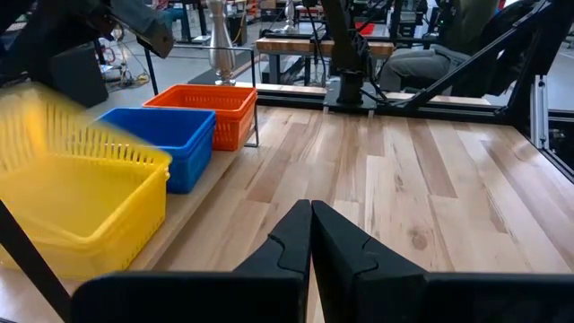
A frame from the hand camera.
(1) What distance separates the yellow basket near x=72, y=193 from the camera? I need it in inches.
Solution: 12.9 in or so.
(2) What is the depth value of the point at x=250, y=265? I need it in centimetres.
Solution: Maybe 6.0 cm.
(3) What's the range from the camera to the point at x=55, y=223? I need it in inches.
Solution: About 11.8 in.
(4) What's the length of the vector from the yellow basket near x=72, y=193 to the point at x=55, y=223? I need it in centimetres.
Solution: Straight line: 4.0 cm.
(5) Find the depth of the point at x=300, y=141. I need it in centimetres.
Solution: It's roughly 59.1 cm from the lens.
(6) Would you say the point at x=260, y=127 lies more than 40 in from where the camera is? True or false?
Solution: false
